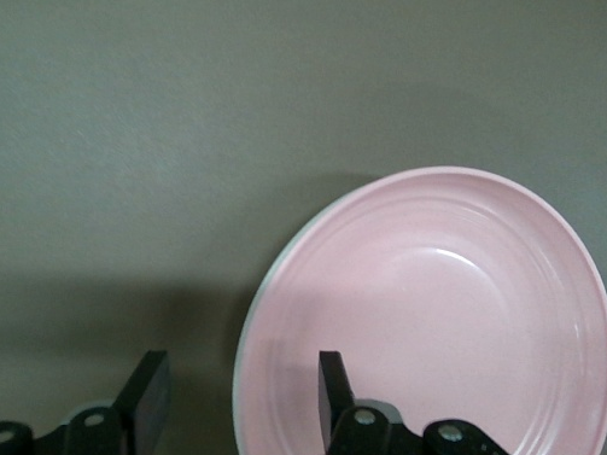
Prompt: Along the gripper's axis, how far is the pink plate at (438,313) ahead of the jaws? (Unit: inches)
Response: In the pointing direction, the distance still to close between the jaws and the pink plate at (438,313) is 3.1 inches.

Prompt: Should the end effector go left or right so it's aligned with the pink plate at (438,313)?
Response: For alignment with the pink plate at (438,313), the direction of travel is right.

